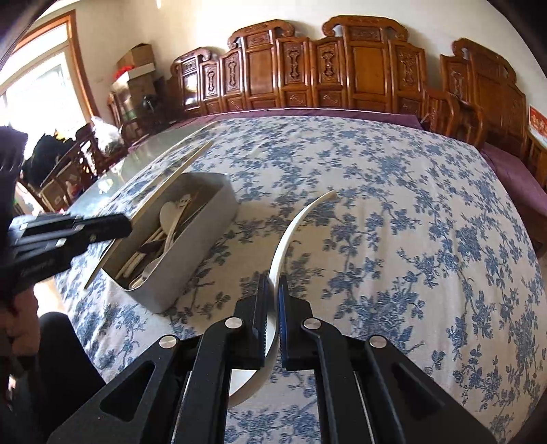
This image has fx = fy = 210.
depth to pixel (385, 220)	25.1 cm
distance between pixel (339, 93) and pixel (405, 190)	105.3 cm
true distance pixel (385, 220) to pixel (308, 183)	13.8 cm
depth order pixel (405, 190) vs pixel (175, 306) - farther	pixel (405, 190)
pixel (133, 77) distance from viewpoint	121.2 cm
